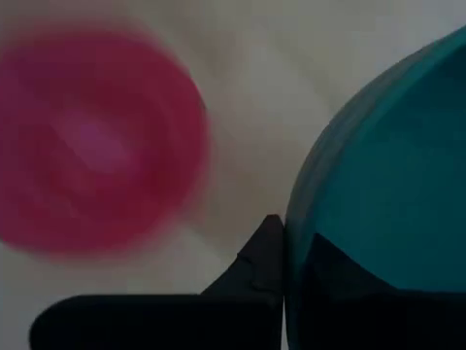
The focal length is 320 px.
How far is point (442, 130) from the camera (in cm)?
11.5
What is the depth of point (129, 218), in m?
0.21
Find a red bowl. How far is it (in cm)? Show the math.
Pixel: (82, 129)
Endpoints: (80, 30), (80, 253)
Size in the image = 253 - 30 = 223 px
Physical size ≈ 14.3 cm
Depth = focal length · physical size / size in the image = 320 · 14.3 / 223 = 20.5 cm
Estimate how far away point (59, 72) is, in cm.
19.6
